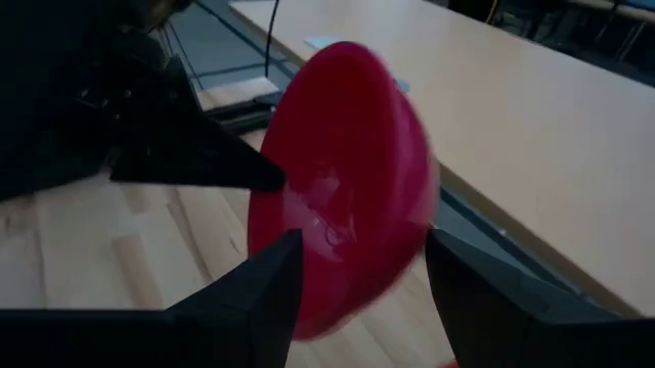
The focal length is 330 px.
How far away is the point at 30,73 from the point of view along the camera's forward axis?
0.075m

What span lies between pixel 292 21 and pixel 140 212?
2.478 ft

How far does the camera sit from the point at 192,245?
39.6cm

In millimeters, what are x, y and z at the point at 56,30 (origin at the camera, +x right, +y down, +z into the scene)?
(-65, -37, 78)

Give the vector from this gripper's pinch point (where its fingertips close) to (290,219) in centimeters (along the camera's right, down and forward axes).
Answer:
(-3.2, -0.1, 6.6)

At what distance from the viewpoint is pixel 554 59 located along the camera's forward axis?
3.009ft

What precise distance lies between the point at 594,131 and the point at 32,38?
0.798 meters

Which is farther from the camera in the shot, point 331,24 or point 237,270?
point 331,24

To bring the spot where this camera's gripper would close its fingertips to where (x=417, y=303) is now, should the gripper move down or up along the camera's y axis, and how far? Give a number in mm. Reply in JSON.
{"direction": "down", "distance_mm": 112}

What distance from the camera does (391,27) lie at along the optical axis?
1.015 meters

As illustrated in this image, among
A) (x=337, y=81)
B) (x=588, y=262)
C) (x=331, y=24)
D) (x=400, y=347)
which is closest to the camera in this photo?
(x=337, y=81)

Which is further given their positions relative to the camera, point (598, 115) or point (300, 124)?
point (598, 115)

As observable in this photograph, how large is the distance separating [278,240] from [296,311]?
0.021 m

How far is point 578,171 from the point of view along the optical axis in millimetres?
524

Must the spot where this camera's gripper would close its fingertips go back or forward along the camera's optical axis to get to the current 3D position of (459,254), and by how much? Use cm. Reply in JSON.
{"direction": "back", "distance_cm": 2.4}

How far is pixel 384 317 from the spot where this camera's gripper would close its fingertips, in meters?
0.276

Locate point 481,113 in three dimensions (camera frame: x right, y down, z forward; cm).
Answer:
(29.1, -13.8, 64.1)

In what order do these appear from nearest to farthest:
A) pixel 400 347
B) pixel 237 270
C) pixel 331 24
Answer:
pixel 237 270 < pixel 400 347 < pixel 331 24

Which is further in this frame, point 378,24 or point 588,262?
point 378,24

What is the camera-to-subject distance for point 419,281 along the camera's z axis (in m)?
0.388

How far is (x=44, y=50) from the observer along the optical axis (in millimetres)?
76

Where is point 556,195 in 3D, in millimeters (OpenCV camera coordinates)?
(322, 15, 473)

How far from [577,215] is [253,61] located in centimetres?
247.8

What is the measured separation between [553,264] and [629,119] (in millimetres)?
500

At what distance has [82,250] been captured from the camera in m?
0.376

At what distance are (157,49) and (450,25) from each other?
3.774ft

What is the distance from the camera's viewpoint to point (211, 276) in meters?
0.369
